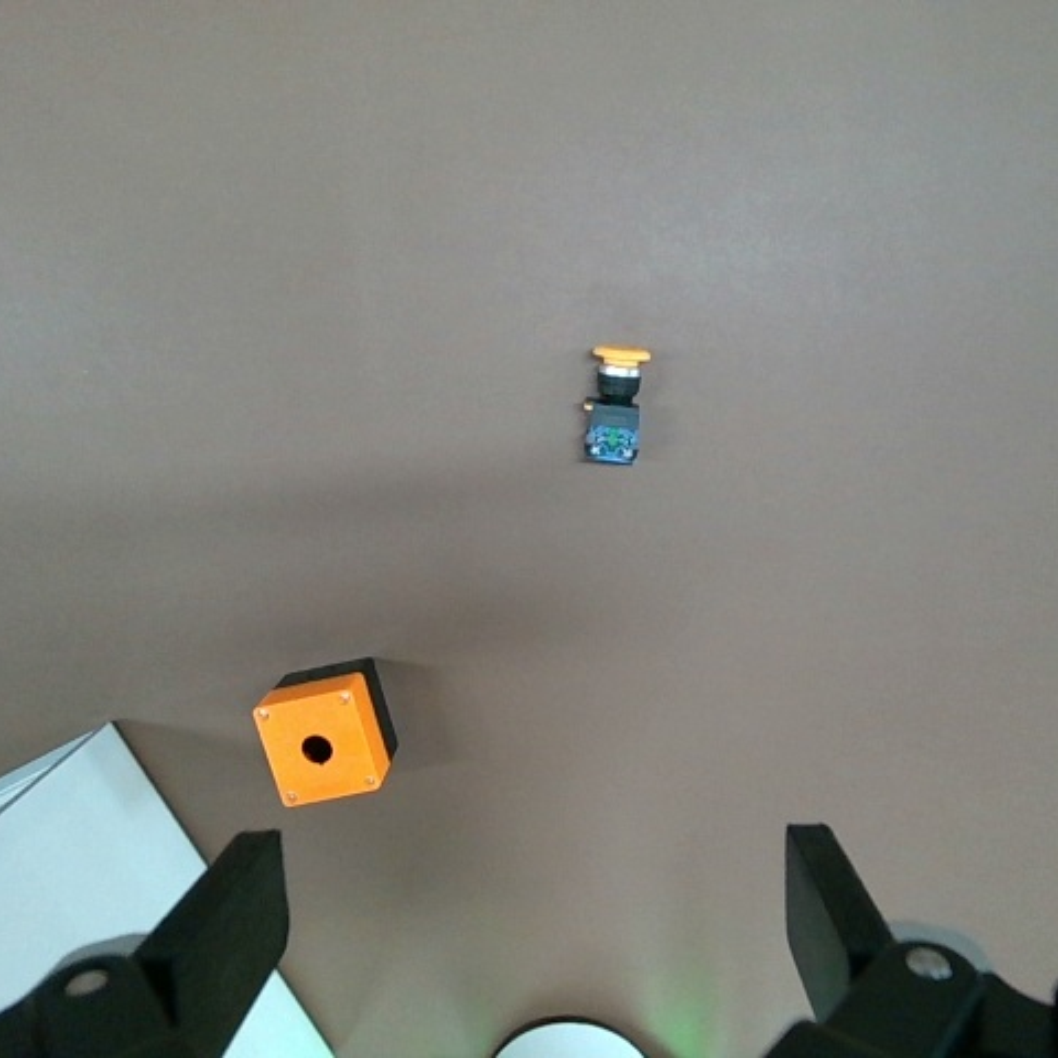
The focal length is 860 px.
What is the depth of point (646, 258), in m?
0.578
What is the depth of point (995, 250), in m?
0.575
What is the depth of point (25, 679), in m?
0.645
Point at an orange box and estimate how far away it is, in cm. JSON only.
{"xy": [325, 721], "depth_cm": 58.5}
